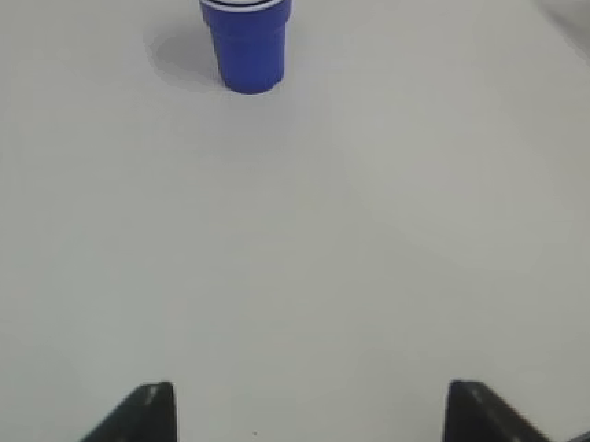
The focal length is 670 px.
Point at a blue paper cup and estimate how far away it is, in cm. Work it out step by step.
Position in the image: (244, 15)
Endpoints: (205, 20), (287, 20)
Apparent span = 287 - 205 = 82 px
Physical span ≈ 5.6 cm
Depth = focal length × physical span / apparent span = 670 × 5.6 / 82 = 45.8 cm
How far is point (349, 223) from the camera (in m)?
0.440
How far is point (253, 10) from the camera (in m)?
0.444
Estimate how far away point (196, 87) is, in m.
0.519
